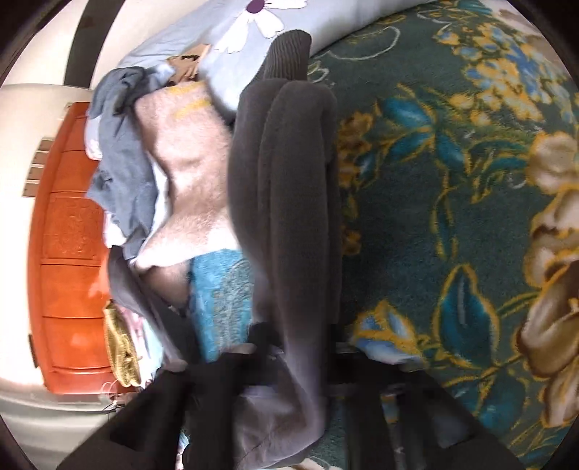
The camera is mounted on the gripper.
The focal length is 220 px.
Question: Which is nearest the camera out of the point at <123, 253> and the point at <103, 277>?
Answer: the point at <123, 253>

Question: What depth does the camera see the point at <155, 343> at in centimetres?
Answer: 45.1 centimetres

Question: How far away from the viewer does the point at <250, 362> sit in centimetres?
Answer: 7.8 centimetres

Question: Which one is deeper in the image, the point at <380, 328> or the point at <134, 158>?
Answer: the point at <134, 158>

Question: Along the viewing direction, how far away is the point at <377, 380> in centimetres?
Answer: 6.3 centimetres

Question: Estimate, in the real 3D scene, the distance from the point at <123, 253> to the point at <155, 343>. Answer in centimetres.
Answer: 31.8 centimetres

